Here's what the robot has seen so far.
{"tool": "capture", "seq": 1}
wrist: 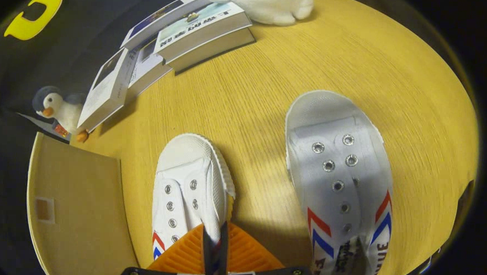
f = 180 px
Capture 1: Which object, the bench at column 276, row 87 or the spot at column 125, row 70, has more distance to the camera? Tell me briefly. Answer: My answer is the spot at column 125, row 70.
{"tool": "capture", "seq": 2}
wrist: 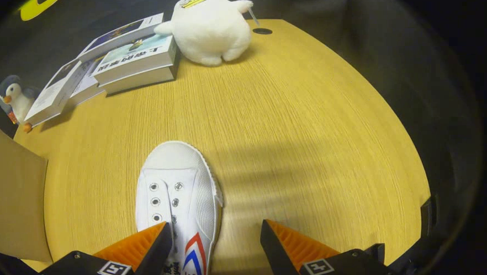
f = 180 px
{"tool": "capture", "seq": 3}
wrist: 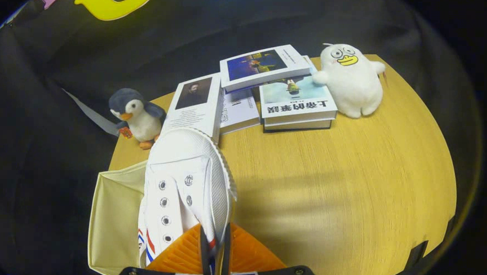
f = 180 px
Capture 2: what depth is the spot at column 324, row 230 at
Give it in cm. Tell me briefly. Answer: Estimated at 17.2 centimeters.
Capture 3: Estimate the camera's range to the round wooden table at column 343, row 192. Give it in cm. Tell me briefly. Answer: It's 31.5 centimeters away.
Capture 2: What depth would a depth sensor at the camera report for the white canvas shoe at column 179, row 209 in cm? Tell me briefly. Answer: The depth is 13.9 centimeters.
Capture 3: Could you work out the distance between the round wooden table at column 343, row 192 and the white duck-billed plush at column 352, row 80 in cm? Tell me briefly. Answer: Close to 27.0 centimeters.
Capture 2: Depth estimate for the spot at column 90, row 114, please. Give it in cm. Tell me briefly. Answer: The depth is 28.0 centimeters.
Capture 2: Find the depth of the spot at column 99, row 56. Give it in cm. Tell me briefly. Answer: Depth: 29.8 centimeters.
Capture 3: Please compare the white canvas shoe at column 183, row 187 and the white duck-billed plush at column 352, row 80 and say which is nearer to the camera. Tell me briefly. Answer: The white canvas shoe is closer.
